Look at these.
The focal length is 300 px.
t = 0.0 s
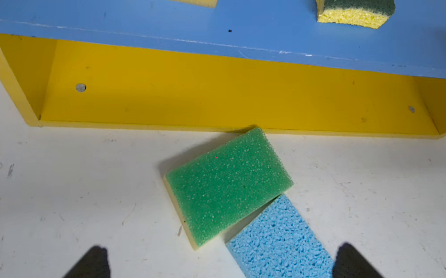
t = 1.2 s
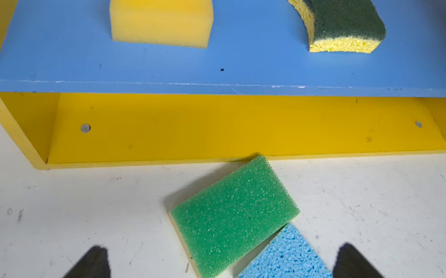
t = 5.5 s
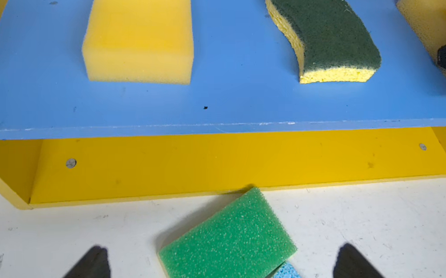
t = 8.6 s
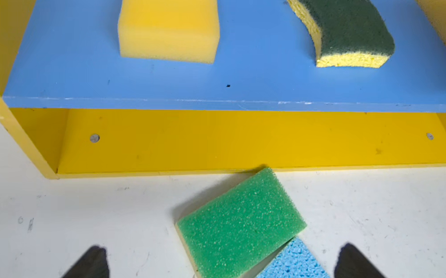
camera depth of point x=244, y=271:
296 millimetres
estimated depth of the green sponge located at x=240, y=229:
308 millimetres
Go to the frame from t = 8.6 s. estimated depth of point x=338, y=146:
380 millimetres
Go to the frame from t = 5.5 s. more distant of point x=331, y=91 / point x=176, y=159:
point x=176, y=159
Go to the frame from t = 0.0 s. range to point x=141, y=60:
330 millimetres
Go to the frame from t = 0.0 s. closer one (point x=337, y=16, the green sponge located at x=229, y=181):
point x=337, y=16
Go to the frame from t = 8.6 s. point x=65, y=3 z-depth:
227 millimetres
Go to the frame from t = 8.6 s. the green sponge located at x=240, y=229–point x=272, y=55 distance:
161 millimetres
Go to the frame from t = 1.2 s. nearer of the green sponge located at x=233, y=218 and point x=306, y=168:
the green sponge located at x=233, y=218
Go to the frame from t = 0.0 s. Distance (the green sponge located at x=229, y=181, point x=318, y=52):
143 millimetres
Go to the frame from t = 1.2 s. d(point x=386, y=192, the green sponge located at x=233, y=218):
200 millimetres
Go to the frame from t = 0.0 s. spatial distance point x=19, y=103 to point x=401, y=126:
436 millimetres
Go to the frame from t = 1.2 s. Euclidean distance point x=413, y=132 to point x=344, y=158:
112 millimetres
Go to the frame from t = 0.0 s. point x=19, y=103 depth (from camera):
249 millimetres
